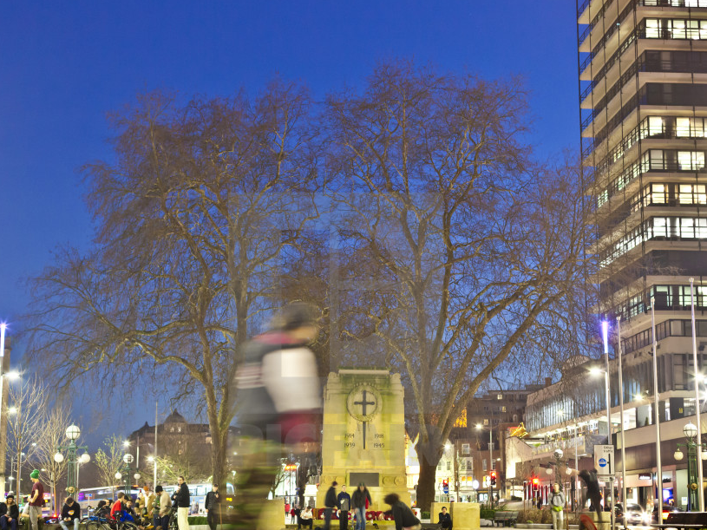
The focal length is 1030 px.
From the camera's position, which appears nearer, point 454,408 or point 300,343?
point 300,343

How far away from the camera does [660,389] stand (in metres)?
74.2

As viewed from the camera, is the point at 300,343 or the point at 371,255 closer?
the point at 300,343

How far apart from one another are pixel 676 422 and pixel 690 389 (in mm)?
6321

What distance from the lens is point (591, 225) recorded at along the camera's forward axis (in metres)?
30.4

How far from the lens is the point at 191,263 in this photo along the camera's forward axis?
3162cm

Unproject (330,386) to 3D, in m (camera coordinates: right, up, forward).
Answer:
(-0.69, -3.69, 31.23)

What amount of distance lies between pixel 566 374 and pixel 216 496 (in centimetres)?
1071

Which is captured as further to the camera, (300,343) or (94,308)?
(94,308)

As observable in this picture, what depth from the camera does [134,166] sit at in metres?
31.1

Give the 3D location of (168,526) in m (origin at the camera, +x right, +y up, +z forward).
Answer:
(-4.99, -7.05, 27.61)

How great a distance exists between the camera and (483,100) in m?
31.6

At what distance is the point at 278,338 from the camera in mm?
7451

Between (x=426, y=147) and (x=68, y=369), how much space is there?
1275 centimetres

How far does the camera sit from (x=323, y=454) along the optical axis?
103 feet

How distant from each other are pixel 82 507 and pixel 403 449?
52.2m

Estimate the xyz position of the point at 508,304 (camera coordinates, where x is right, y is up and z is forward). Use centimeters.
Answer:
(462, -116, 3072)

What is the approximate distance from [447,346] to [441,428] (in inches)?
100

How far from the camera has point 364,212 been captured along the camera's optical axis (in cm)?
3252

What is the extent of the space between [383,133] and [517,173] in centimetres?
439

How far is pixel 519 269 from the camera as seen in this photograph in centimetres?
3013
